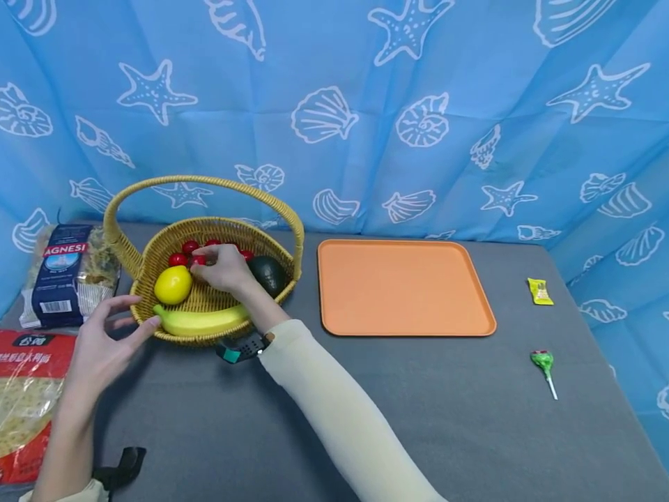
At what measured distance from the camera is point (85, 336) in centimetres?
38.6

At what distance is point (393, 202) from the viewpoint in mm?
620

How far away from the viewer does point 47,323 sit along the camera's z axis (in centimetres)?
49.3

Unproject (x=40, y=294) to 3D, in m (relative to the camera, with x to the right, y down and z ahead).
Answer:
(-0.460, 0.076, 0.480)

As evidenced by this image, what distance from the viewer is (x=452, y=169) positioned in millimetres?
588

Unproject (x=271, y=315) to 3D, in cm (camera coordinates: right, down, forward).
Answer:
(-8.3, 9.4, 42.7)

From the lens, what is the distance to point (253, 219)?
2.180 ft

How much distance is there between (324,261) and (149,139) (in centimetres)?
37.1

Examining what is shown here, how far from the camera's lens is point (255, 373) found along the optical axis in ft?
1.650

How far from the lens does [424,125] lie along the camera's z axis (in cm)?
49.9

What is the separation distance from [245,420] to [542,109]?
64.3 centimetres

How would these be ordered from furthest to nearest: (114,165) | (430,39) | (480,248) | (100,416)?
1. (480,248)
2. (114,165)
3. (100,416)
4. (430,39)

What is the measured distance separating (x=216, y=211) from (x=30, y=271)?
32.8 cm

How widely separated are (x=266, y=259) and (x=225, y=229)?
4.55 inches

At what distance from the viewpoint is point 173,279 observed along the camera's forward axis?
522 mm

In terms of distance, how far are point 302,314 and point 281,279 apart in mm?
79

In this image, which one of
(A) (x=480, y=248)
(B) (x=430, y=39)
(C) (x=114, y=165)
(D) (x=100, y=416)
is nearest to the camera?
(B) (x=430, y=39)

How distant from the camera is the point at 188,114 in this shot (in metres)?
0.455

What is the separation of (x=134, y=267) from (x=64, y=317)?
0.507 ft

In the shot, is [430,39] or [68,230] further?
[68,230]

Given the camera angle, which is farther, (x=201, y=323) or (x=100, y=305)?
(x=201, y=323)

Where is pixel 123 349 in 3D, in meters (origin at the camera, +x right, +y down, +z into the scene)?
(-0.261, 0.136, 0.389)
